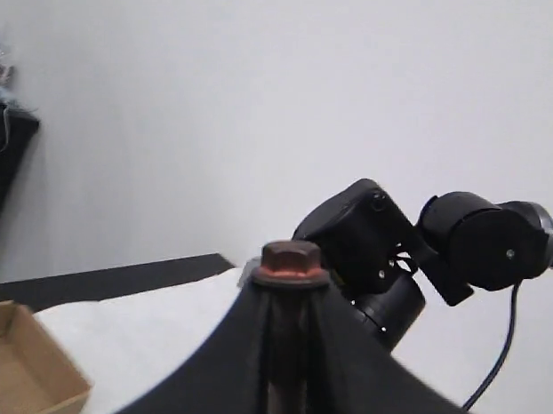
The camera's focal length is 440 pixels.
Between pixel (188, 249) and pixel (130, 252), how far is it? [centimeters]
Roughly 19.5 cm.

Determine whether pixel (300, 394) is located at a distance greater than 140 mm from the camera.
No.

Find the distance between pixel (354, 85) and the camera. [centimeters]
I'd estimate 80.3 cm.

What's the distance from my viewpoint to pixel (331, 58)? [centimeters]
Roughly 82.8 cm from the viewpoint.

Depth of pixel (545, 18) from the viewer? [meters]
Its depth is about 0.645 m.

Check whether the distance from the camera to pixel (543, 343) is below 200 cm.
Yes.

